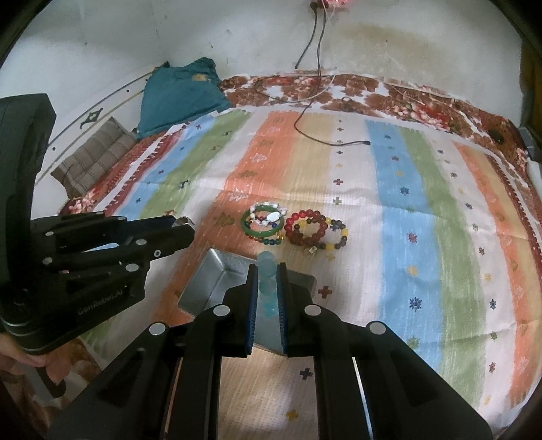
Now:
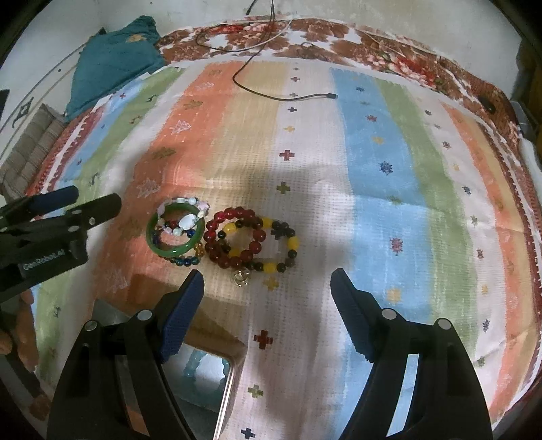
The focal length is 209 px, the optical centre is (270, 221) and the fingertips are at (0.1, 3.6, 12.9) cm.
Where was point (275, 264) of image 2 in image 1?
[333, 244]
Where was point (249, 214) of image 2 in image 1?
[316, 214]
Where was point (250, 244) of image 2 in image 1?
[318, 231]
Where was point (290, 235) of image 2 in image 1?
[342, 227]
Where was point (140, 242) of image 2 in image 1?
[233, 228]
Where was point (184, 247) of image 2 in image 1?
[269, 233]
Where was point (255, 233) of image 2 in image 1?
[321, 225]
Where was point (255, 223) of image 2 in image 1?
[320, 220]
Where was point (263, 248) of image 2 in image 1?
[326, 234]
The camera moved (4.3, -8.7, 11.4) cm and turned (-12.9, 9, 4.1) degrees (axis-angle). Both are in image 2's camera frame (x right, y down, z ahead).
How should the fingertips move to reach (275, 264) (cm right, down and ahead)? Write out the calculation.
In image 1: (333, 244)
Lens distortion: small
With the camera's turn undone = (333, 244) rotated by (12.9, -9, -4.1) degrees = (298, 193)
Parallax in y = 193 − 264 = -71 px
Pixels from centre = 193 − 221 = -28 px
Depth = (focal length × move down − pixels from centre × move ahead) / parallax = (209 × (-8.7) − (-28) × 11.4) / (-71) = (-1818.3 − (-319.2)) / (-71) = -1499.1 / (-71) = 21.1 cm
Right of the camera = (x − centre x) × depth / focal length = (275 − 270) × 21.1 / 209 = 0.5 cm
Down from the camera = (y − centre y) × depth / focal length = (264 − 221) × 21.1 / 209 = 4.3 cm
From the fingertips = (right, down, depth) − fingertips = (0.5, 4.3, 21.1) − (0.1, 3.6, 12.9) = (0.4, 0.7, 8.2) cm
Between the fingers? no
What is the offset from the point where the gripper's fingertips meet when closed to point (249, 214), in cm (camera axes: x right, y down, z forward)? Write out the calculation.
In image 1: (316, 214)
Lens distortion: small
With the camera's turn undone = (316, 214) rotated by (12.9, -9, -4.1) degrees = (281, 164)
Parallax in y = 164 − 214 = -50 px
Pixels from centre = 164 − 221 = -57 px
Depth = (focal length × move down − pixels from centre × move ahead) / parallax = (209 × (-8.7) − (-57) × 11.4) / (-50) = (-1818.3 − (-649.8)) / (-50) = -1168.5 / (-50) = 23.4 cm
Right of the camera = (x − centre x) × depth / focal length = (249 − 270) × 23.4 / 209 = -2.4 cm
Down from the camera = (y − centre y) × depth / focal length = (214 − 221) × 23.4 / 209 = -0.8 cm
From the fingertips = (right, down, depth) − fingertips = (-2.4, -0.8, 23.4) − (0.1, 3.6, 12.9) = (-2.5, -4.4, 10.5) cm
Between the fingers? no
